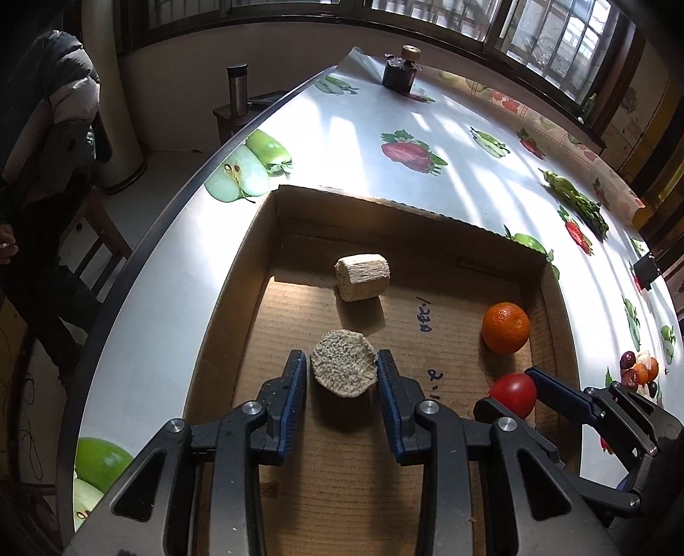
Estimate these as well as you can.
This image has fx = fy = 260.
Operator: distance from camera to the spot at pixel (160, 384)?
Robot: 0.104 m.
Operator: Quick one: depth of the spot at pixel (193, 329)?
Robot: About 0.123 m.
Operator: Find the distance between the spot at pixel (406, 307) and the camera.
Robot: Estimated at 0.154 m.
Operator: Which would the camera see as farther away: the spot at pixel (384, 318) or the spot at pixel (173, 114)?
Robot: The spot at pixel (173, 114) is more distant.
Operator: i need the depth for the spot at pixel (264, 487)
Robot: About 0.096 m from the camera.
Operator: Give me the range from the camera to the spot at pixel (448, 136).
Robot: Its depth is about 0.298 m.
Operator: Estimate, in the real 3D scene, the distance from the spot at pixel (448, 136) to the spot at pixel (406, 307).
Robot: It comes to 0.285 m.
